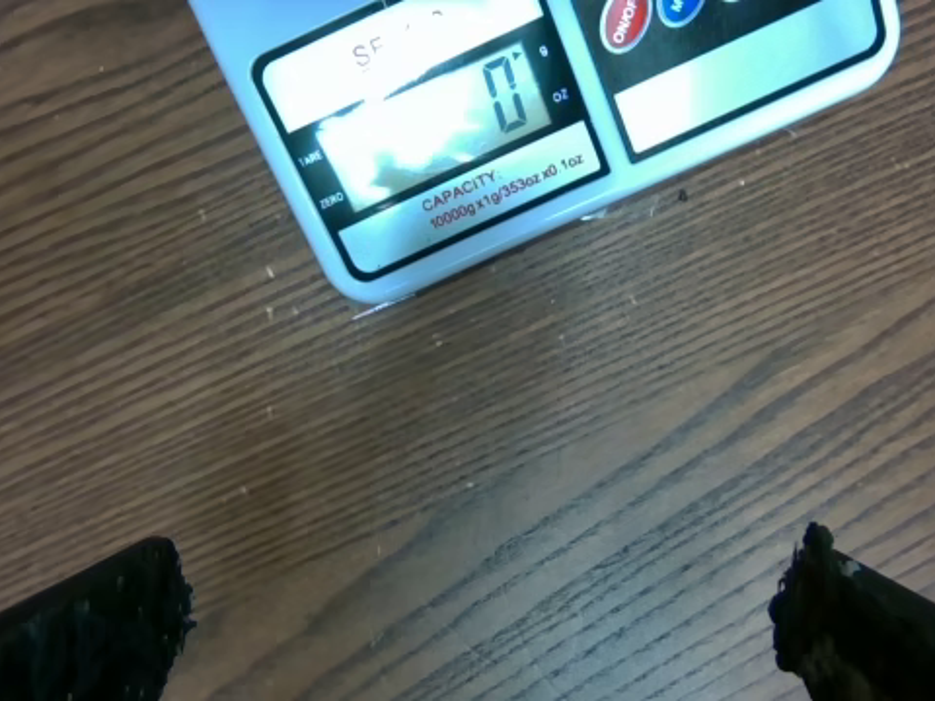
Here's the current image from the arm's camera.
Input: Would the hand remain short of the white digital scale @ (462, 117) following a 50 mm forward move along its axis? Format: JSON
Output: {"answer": true}
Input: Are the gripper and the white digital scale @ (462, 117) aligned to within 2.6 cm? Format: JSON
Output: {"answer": false}
